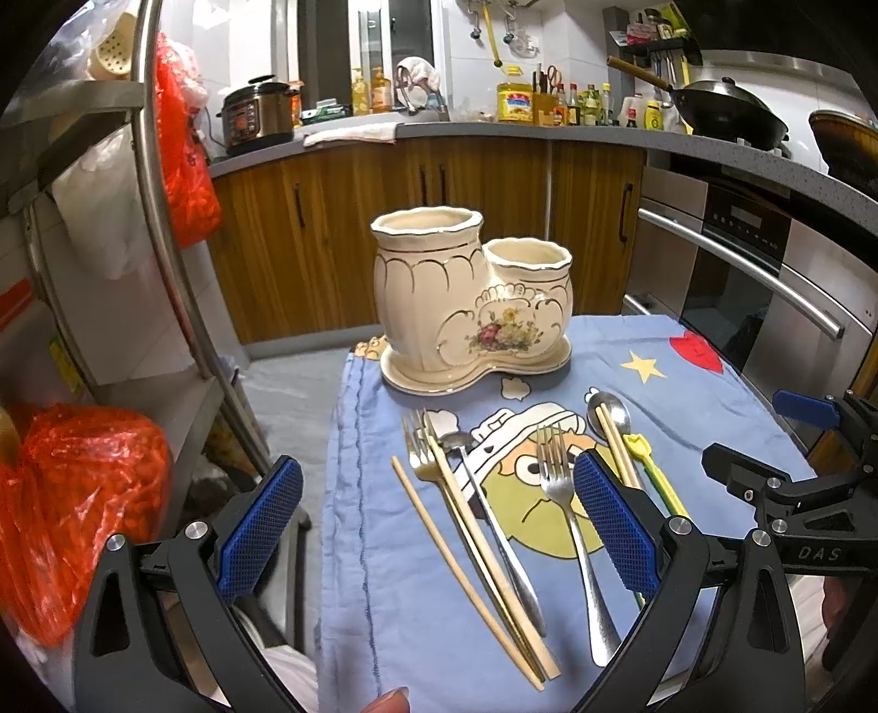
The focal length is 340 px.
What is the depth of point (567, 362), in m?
0.337
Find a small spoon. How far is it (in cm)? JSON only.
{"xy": [494, 527], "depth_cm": 19.9}
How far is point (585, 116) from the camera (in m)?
1.006
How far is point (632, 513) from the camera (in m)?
0.072
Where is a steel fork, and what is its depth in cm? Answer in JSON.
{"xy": [566, 494], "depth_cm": 21.6}
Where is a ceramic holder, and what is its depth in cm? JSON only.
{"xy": [472, 296], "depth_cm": 24.4}
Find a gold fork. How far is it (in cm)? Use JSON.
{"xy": [426, 467], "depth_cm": 24.2}
